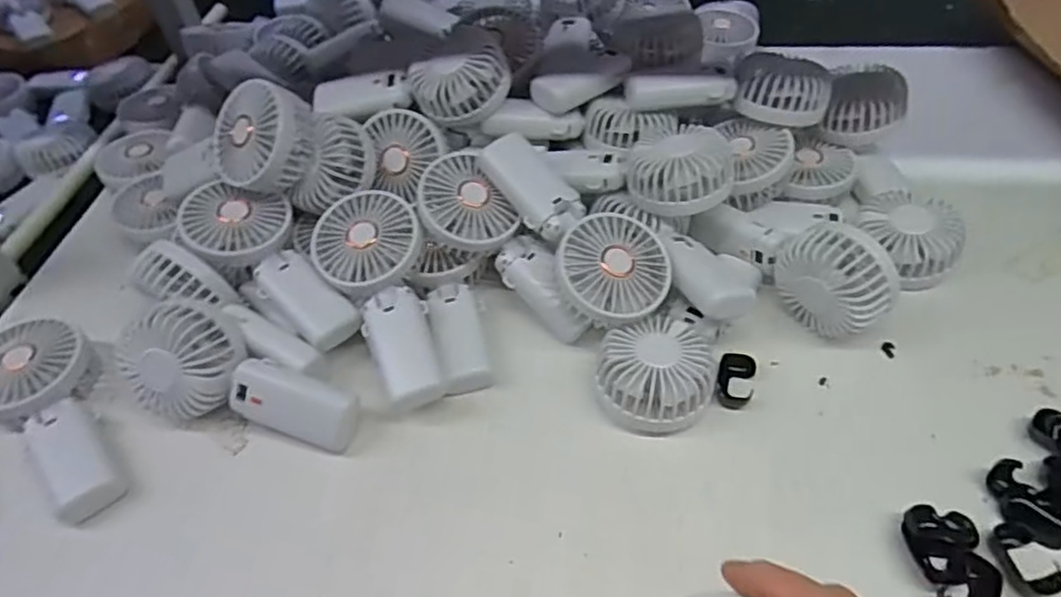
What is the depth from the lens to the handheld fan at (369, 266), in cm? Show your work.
Opposite edges: (343, 197), (443, 395)
Physical size across the line of sight ≈ 17.2 cm
Size in the image = √((443 − 343)² + (395 − 197)²) = 222 px
Focal length ≈ 650 px
Depth = focal length × physical size ÷ size in the image = 650 × 17.2 ÷ 222 = 50.4 cm
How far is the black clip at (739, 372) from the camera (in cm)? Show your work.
Opposite edges: (736, 353), (736, 409)
Physical size across the line of sight ≈ 4.3 cm
Size in the image = 409 − 353 = 56 px
Depth = focal length × physical size ÷ size in the image = 650 × 4.3 ÷ 56 = 49.9 cm
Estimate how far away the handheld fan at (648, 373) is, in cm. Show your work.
Opposite edges: (594, 375), (715, 375)
Physical size across the line of sight ≈ 9.0 cm
Size in the image = 715 − 594 = 121 px
Depth = focal length × physical size ÷ size in the image = 650 × 9.0 ÷ 121 = 48.3 cm
